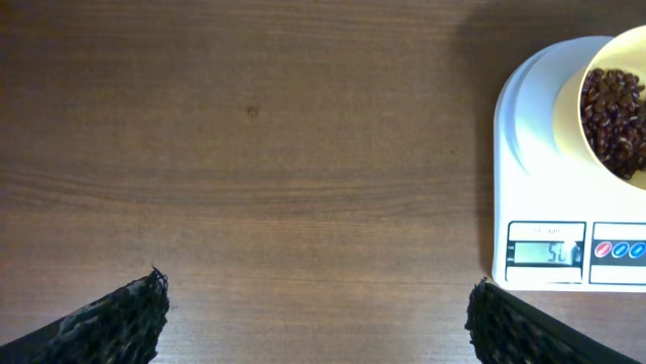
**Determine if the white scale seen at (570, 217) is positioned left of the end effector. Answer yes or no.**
No

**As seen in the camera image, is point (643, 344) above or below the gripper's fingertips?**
Below

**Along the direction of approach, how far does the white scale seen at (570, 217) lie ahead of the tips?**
6.7 in

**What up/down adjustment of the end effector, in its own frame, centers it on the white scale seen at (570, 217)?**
Down 3.2 in

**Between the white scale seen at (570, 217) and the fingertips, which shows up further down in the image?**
The fingertips

